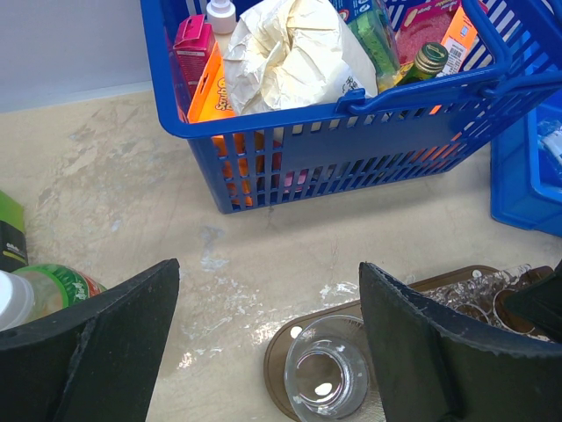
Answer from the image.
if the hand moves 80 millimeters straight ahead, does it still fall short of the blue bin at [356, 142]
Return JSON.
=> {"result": true}
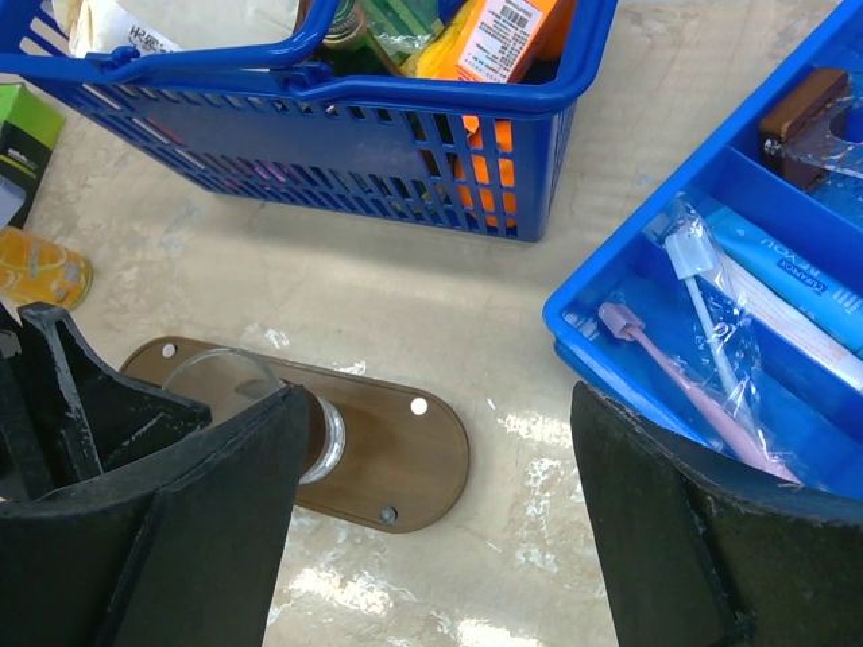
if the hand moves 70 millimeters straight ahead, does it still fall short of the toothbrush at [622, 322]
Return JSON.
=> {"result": true}
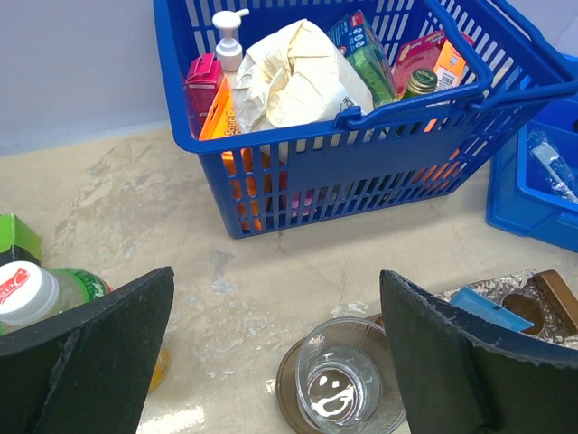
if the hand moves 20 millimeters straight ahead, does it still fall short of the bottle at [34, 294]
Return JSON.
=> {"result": false}
